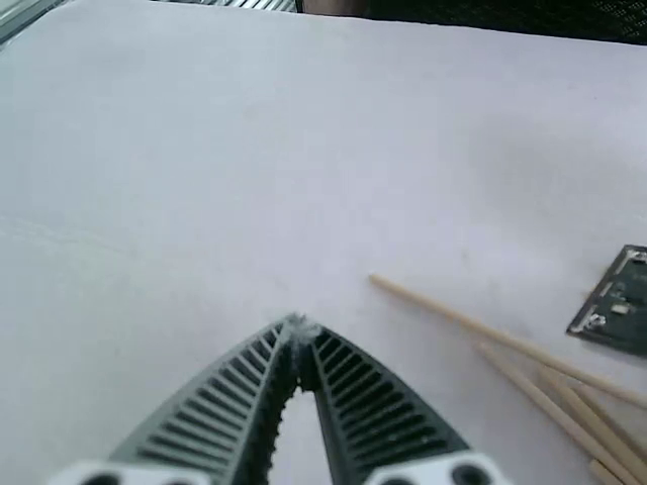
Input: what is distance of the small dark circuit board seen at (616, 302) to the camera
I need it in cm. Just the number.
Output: 22
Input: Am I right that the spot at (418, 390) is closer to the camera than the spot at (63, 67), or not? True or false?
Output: True.
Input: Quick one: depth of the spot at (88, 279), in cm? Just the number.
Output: 25
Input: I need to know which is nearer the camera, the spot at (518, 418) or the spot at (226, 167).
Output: spot at (518, 418)
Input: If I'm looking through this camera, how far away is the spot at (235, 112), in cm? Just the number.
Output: 32
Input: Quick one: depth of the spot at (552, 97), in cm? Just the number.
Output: 31
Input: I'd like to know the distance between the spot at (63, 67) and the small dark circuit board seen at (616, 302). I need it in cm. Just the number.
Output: 41
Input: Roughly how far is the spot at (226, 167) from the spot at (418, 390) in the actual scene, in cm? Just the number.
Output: 17
